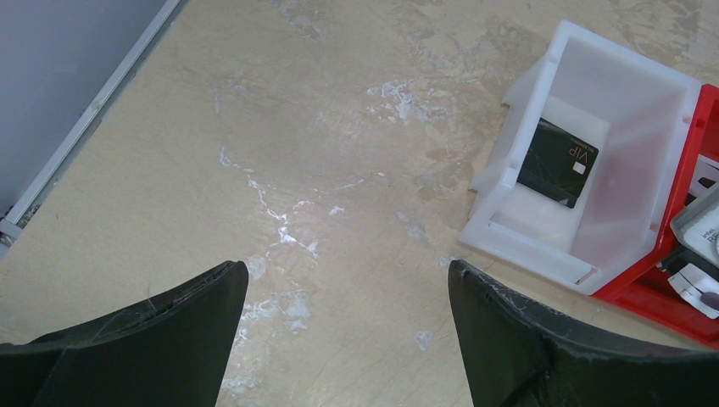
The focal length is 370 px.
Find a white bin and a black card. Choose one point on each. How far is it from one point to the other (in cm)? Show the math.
White bin: at (607, 93), depth ≈ 31.3 cm
Black card: at (560, 158), depth ≈ 33.6 cm
Gap in the image plane ≈ 6.1 cm
Depth gap = 33.6 − 31.3 = 2.3 cm
Straight-line distance = √(gap in the image plane² + depth gap²) = √(6.1² + 2.3²) = 6.5 cm
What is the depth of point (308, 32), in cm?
34.0
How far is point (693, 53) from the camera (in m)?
0.369
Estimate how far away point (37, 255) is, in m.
0.298
